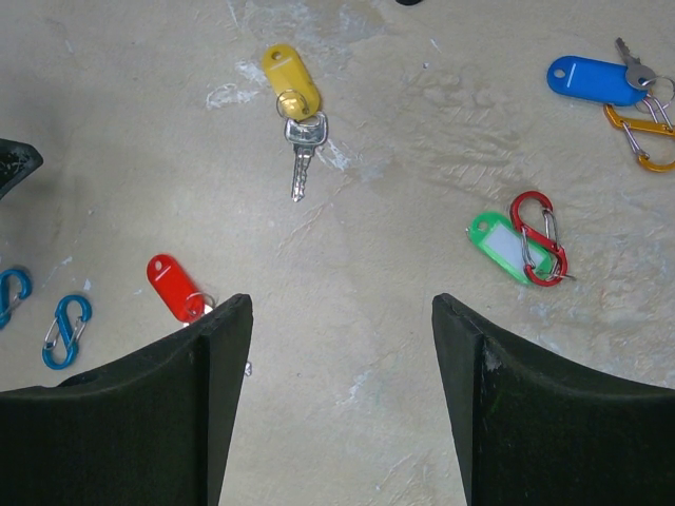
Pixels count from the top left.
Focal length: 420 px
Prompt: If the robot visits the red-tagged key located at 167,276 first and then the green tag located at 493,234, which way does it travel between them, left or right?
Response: right

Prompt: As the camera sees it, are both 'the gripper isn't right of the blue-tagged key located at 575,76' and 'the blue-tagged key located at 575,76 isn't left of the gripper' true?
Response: yes

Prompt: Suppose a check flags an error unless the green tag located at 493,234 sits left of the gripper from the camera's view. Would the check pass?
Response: no

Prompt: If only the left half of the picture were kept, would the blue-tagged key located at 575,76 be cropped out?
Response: yes

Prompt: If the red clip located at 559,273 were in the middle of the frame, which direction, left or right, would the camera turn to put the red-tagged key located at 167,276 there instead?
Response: left

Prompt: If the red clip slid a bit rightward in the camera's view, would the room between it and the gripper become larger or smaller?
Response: larger

